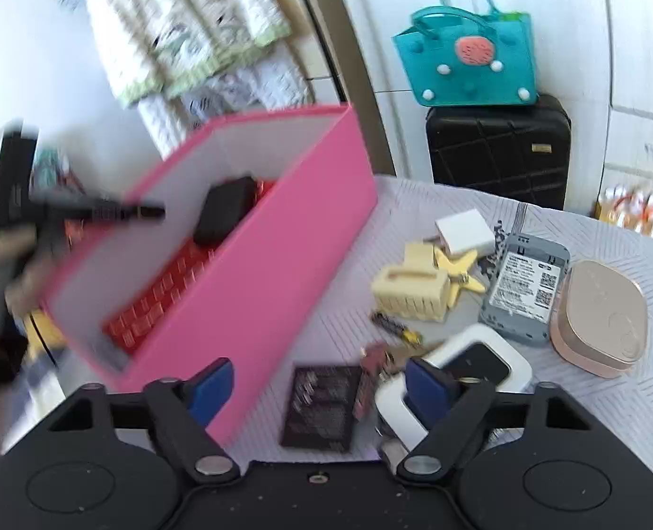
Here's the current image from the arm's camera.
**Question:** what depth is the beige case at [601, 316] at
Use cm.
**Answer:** About 17.4 cm

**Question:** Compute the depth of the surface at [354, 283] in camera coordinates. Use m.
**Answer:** About 0.302 m

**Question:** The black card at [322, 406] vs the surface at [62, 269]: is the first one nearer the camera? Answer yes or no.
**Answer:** Yes

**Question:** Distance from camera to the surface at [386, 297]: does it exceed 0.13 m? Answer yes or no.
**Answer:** Yes

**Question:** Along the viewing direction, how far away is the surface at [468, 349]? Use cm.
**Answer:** About 21.5 cm

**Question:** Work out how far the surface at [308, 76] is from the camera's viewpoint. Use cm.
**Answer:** About 118.7 cm

